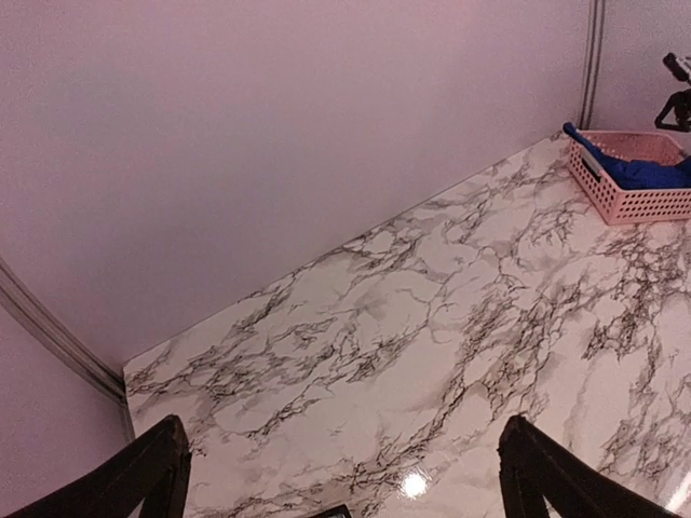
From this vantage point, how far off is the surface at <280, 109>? Approximately 0.423 metres.
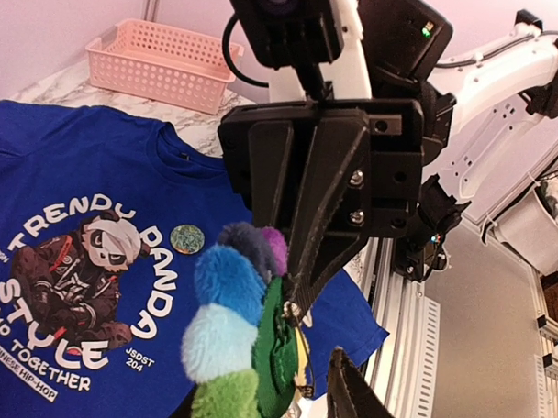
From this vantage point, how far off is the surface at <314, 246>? Approximately 0.101 metres.
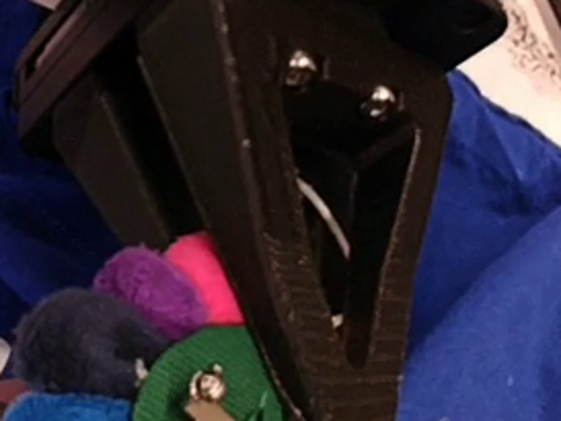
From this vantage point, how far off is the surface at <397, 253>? Approximately 0.121 metres.
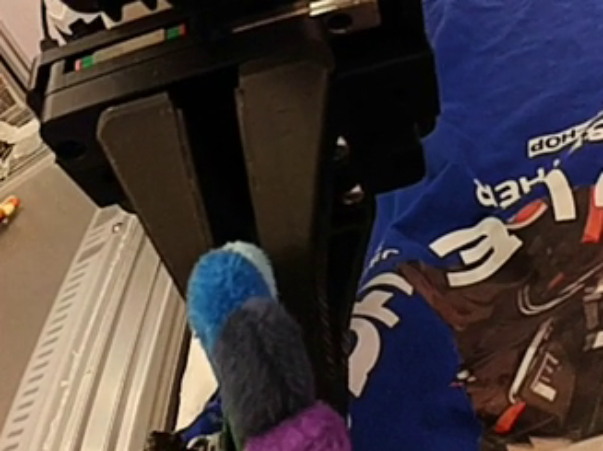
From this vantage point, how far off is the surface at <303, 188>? Approximately 0.123 metres.
